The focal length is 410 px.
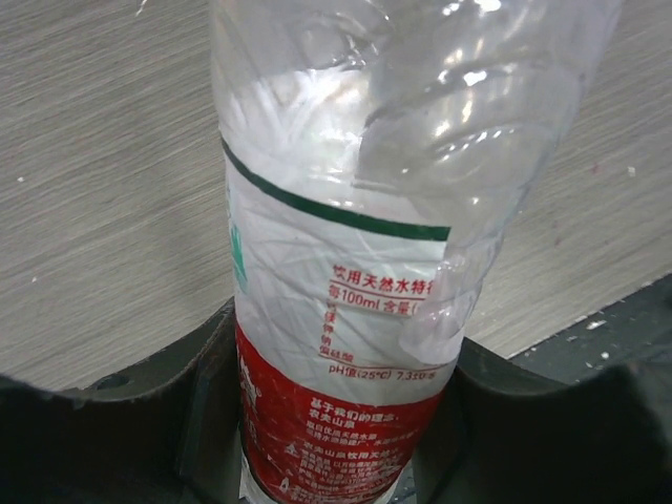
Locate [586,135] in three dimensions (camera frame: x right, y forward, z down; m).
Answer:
(0.215, 0.352, -0.102)

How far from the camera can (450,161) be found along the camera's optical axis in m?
0.06

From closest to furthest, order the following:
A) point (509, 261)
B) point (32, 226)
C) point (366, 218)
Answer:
point (366, 218), point (32, 226), point (509, 261)

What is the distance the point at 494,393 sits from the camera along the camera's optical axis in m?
0.06

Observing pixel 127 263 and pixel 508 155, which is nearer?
pixel 508 155

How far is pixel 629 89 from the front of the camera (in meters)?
0.36

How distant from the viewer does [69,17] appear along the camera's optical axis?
298mm

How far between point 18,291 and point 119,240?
7.9 cm

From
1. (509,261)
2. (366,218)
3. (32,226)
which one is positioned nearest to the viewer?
(366,218)

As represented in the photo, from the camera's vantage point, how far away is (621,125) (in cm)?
35.7

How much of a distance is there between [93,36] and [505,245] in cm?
35.7

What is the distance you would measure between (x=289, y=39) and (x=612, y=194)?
0.38 m

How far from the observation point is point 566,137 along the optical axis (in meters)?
0.35

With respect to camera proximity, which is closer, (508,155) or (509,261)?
(508,155)

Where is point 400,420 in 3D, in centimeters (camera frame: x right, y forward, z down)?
(1.3, 8.1, 3.3)

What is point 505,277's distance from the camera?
343 millimetres

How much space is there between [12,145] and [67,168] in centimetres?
4.0

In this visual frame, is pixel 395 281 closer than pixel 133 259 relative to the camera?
Yes

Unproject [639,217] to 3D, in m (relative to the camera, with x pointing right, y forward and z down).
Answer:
(0.267, 0.360, -0.032)

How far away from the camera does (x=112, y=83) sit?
0.991 feet

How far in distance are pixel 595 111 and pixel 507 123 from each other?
36.5cm

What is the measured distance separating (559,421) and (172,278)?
30.1cm

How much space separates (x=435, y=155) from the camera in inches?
2.45
